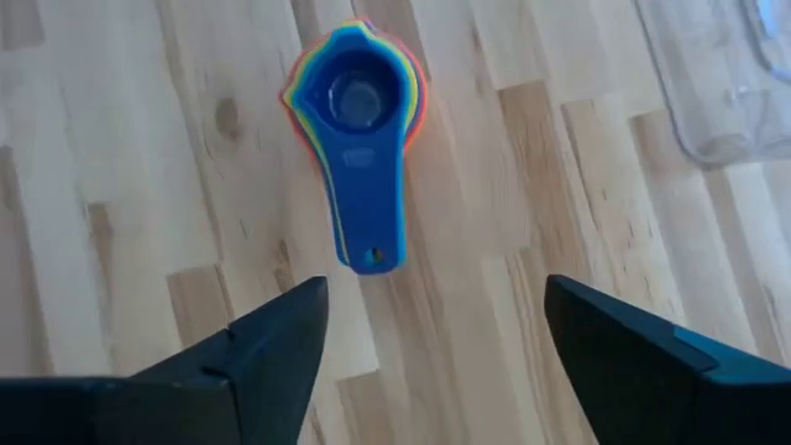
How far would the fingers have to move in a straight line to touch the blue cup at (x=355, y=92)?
6.2 in in a straight line.
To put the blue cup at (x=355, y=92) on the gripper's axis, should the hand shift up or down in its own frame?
Shift up.
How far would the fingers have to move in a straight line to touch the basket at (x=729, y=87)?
13.0 in in a straight line.
